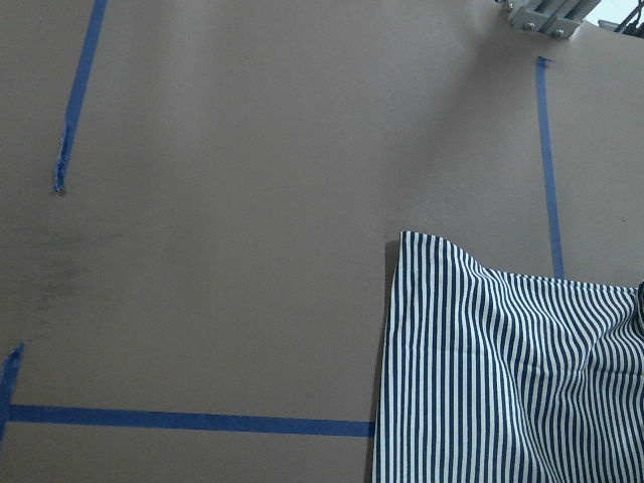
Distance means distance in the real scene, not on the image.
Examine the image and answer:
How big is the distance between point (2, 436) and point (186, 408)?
0.109 m

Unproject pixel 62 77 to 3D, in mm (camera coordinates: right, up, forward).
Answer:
(-197, 126, 354)

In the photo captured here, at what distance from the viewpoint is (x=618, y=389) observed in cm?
37.2

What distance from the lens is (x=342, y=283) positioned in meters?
0.353

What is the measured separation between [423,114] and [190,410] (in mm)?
302

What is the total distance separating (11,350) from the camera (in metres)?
0.296

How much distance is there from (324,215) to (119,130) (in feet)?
0.549

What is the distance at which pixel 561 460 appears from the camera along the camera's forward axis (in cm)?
34.8

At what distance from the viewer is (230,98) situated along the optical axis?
0.378 m

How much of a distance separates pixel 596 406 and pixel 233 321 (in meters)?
0.287

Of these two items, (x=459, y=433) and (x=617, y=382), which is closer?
(x=459, y=433)

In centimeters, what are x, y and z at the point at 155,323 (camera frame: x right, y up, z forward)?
(-11.4, -5.4, 31.8)

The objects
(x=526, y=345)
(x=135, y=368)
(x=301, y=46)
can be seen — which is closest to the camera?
(x=135, y=368)

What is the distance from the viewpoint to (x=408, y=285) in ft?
1.182

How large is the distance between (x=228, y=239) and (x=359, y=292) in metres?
0.105

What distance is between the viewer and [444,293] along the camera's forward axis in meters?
0.361

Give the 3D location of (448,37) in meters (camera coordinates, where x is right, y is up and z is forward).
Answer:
(0.119, 0.195, 0.442)

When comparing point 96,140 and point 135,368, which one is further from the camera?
point 96,140

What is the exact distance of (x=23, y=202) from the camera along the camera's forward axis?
1.060 feet

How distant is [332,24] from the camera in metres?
0.419

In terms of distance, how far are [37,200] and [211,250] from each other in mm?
124

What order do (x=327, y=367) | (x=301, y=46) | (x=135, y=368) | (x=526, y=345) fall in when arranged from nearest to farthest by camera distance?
(x=135, y=368)
(x=327, y=367)
(x=526, y=345)
(x=301, y=46)

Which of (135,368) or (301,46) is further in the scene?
(301,46)
